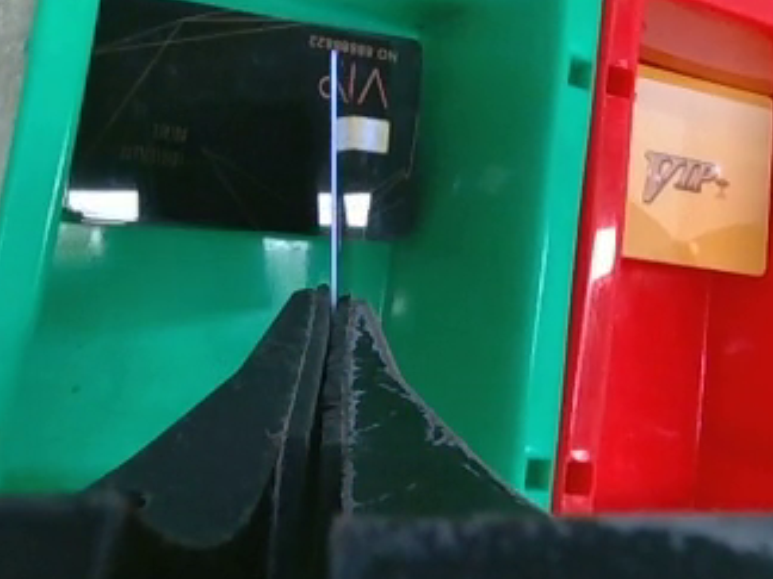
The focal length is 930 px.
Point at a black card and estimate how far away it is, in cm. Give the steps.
Pixel: (203, 120)
Edge pixels: (231, 230), (269, 21)
Size in pixels = √((269 − 231)² + (230 − 21)²) = 212 px
Actual size ≈ 5.3 cm
Distance from the camera = focal length × actual size ÷ size in pixels = 930 × 5.3 ÷ 212 = 23.2 cm
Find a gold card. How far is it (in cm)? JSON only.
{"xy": [702, 172], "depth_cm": 28.6}
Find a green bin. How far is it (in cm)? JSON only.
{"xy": [487, 275], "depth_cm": 22.0}
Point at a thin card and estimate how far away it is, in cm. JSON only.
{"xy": [316, 158], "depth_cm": 23.6}
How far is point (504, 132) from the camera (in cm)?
22.4
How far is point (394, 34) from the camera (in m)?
0.275
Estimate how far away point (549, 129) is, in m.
0.208
